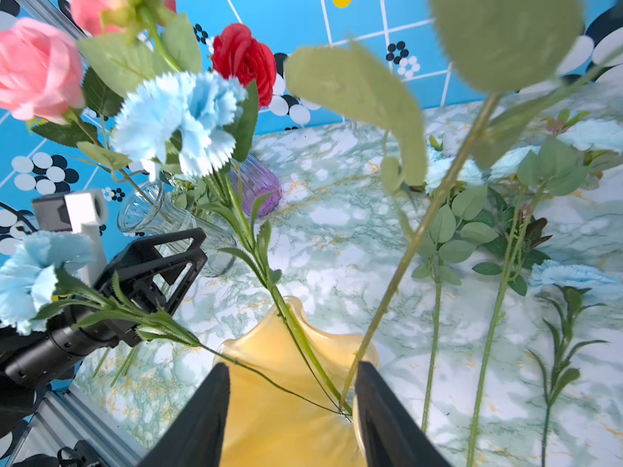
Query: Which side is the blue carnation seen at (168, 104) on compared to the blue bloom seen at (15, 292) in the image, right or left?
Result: Right
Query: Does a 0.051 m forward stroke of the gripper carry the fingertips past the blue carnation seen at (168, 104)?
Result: No
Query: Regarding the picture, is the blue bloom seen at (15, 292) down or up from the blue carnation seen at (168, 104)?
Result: Down
